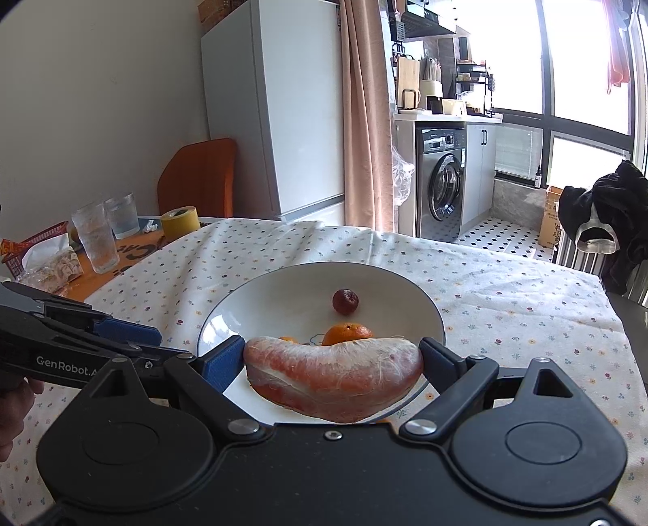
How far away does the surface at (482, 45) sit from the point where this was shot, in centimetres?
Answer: Approx. 191 centimetres
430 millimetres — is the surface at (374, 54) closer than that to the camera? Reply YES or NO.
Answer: NO
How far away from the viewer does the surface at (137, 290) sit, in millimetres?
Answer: Approx. 374 millimetres
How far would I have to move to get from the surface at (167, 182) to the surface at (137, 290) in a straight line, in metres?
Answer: Approx. 0.99 metres
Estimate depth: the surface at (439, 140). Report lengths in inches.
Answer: Approx. 62 inches
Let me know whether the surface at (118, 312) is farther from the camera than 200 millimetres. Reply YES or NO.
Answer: YES
